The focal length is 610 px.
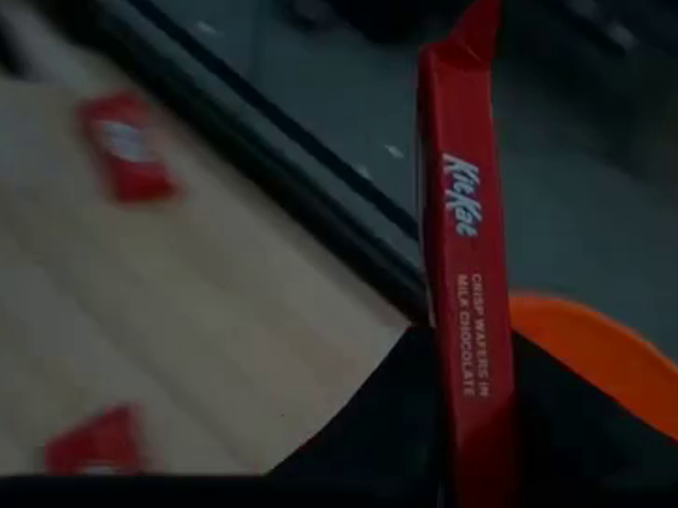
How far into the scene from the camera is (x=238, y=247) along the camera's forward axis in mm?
353

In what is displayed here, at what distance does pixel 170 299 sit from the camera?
0.32 metres

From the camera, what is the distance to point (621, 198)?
2.16 meters

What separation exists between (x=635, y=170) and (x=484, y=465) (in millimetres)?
2585

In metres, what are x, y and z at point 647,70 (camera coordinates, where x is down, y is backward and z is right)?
(-0.857, -2.666, 1.432)

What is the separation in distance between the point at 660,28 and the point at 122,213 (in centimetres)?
285.1

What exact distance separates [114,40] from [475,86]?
14.78 inches

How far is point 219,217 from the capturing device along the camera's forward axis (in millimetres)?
362

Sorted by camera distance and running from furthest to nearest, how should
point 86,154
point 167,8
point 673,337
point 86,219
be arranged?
point 167,8 > point 673,337 > point 86,154 > point 86,219

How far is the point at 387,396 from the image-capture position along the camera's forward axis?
7.6 cm

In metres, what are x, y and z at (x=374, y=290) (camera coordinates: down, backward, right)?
(0.022, -0.365, 0.022)

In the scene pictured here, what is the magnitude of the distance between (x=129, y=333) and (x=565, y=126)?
2383mm

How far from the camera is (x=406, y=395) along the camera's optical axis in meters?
0.08

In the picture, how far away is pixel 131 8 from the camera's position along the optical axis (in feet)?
6.25

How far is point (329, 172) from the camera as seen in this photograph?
1.71 m

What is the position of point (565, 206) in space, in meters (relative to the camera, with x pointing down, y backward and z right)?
(-0.163, -2.007, 0.774)

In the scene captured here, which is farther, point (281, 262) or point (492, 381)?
point (281, 262)

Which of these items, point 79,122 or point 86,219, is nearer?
point 86,219

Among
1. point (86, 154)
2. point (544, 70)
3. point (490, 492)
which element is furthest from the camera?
point (544, 70)

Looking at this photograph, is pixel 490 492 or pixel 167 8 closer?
pixel 490 492

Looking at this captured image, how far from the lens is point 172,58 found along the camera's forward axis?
413 millimetres

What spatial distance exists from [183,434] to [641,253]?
203.7 centimetres

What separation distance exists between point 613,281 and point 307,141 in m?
1.04
